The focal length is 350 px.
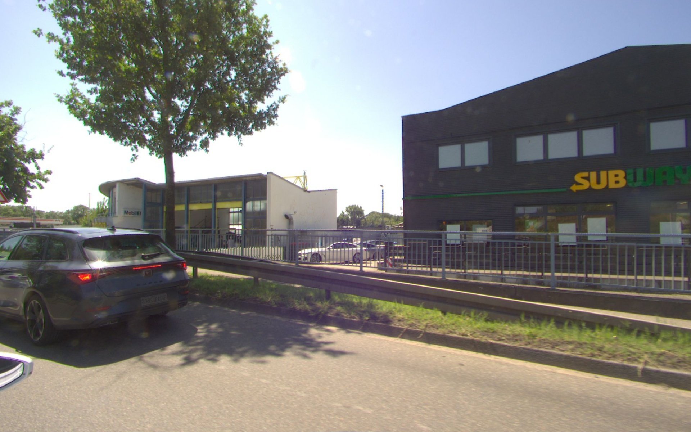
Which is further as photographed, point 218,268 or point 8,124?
point 8,124

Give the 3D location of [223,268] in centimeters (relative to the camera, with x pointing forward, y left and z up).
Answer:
(735, 255, -91)

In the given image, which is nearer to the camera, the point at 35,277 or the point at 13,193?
the point at 35,277

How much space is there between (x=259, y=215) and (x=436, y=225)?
14.9 meters

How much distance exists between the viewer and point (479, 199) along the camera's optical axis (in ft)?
51.5

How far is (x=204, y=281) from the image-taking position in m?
7.54

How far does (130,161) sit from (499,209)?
45.3 ft

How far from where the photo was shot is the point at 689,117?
41.6 ft

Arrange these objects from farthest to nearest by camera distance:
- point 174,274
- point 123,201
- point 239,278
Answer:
point 123,201 → point 239,278 → point 174,274

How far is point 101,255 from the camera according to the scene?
4352mm

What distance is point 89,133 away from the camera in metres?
9.26

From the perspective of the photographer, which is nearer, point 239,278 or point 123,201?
point 239,278

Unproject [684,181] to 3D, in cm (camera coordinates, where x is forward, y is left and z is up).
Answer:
(1246, -1194, 141)

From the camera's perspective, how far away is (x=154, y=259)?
4776mm

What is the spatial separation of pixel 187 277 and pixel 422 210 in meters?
13.1

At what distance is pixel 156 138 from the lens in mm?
10371

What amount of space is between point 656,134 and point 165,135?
16.6 metres

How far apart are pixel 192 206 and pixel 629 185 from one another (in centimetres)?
2884

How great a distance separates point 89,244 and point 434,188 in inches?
560

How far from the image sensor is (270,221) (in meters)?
26.2

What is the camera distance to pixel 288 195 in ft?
92.7

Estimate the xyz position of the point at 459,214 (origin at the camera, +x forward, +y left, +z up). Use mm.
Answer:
(16044, -5170, 341)

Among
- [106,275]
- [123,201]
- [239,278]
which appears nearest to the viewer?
[106,275]
